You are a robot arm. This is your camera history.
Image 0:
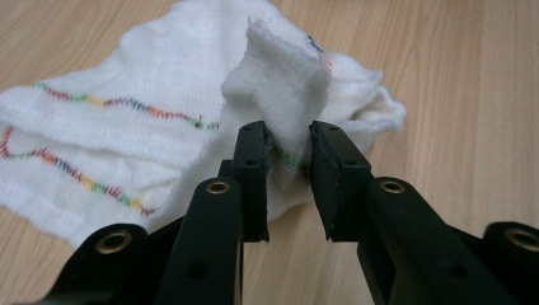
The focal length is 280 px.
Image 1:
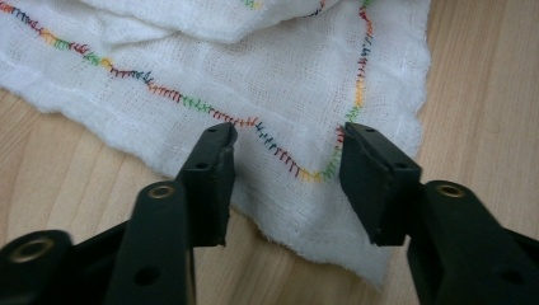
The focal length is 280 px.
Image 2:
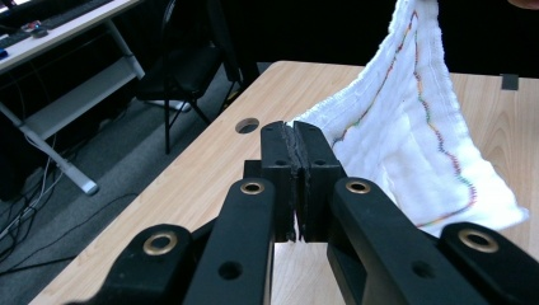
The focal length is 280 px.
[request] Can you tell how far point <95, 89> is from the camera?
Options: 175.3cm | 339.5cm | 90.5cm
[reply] 175.3cm
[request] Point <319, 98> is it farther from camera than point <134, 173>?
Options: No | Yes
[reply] No
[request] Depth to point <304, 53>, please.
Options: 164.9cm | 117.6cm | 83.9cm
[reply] 117.6cm
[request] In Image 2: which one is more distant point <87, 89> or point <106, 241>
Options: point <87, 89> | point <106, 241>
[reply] point <87, 89>
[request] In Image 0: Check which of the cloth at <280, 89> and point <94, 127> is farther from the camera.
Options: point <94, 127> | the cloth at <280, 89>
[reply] point <94, 127>
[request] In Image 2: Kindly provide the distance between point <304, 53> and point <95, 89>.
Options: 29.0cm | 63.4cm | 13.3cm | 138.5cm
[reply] 138.5cm
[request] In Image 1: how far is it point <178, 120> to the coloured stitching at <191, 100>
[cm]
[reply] 0.9cm
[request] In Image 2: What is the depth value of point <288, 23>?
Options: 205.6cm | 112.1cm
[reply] 112.1cm
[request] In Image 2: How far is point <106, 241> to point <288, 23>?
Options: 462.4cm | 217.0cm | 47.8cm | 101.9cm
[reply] 101.9cm
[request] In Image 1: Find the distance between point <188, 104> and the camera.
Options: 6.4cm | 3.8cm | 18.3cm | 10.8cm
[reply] 10.8cm
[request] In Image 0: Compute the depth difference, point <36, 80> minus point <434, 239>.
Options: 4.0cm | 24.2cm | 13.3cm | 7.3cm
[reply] 13.3cm
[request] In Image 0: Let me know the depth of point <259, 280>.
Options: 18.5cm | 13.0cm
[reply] 13.0cm
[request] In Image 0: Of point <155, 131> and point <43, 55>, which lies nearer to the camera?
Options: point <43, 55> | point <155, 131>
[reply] point <155, 131>
